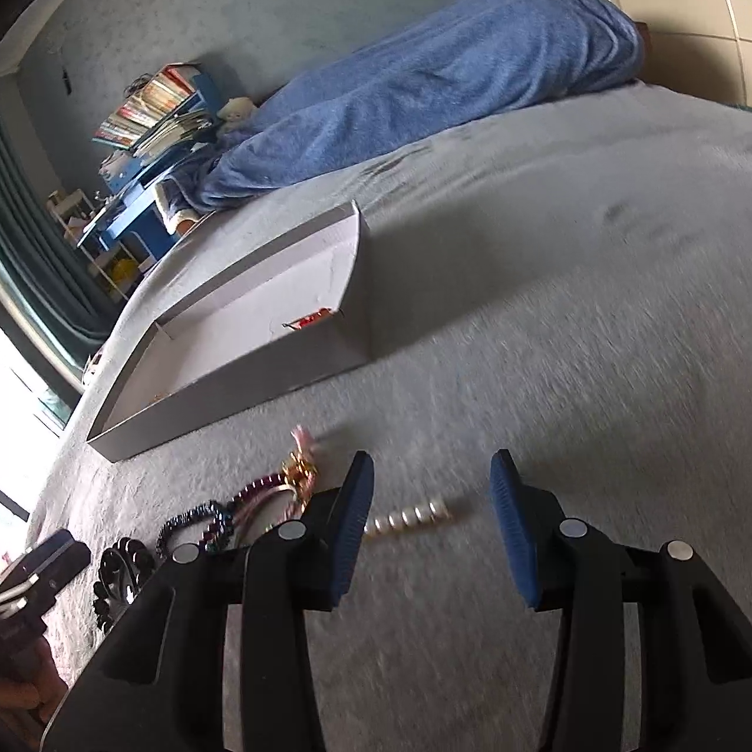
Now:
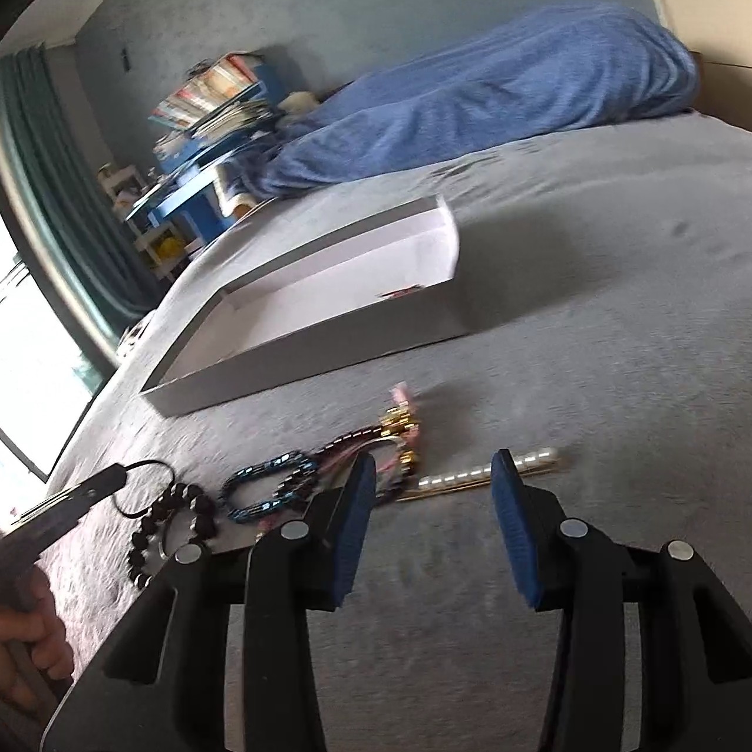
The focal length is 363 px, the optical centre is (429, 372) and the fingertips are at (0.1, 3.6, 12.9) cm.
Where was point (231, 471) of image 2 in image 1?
[165, 519]
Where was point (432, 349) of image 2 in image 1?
[336, 381]
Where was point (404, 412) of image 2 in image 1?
[300, 458]
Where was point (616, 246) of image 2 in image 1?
[543, 240]
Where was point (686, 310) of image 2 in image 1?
[616, 312]
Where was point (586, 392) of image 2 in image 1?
[487, 426]
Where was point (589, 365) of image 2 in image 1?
[494, 391]
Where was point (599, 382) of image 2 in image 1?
[503, 414]
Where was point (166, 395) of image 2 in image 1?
[109, 442]
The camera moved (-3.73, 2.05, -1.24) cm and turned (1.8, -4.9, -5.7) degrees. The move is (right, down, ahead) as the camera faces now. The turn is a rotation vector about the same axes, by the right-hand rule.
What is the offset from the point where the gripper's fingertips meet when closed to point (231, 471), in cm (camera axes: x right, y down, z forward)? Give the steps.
Match in image 1: (165, 519)
Lens distortion: too large to triangulate
Depth ~ 19.5 cm
Right of the camera ~ -12.3 cm
Down from the camera ~ 6.1 cm
Offset = (right, down, depth) - fingertips = (-12.3, 6.1, 19.5) - (0.1, 3.6, 12.9) = (-12.4, 2.5, 6.6) cm
Between the fingers? no
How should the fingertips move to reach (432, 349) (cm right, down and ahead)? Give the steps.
Match in image 1: (336, 381)
Lens distortion: small
Corrected for the turn = (336, 381) rotated by (-1.8, 4.9, 5.7) degrees = (367, 385)
Disparity in x = 367 - 432 = -65 px
Pixels from centre = 367 - 429 = -62 px
Depth = (focal length * move right - pixels from centre * move ahead) / disparity = (363 * (-3.73) - (-62) * (-1.24)) / (-65) = (-1353.99 - 76.88) / (-65) = -1430.87 / (-65) = 22.0 cm
Right of the camera = (x - centre x) * depth / focal length = (432 - 429) * 22.0 / 363 = 0.2 cm
Down from the camera = (y - centre y) * depth / focal length = (349 - 372) * 22.0 / 363 = -1.4 cm
Offset = (right, down, depth) - fingertips = (0.2, -1.4, 22.0) - (0.1, 3.6, 12.9) = (0.1, -5.0, 9.1) cm
Between the fingers? no
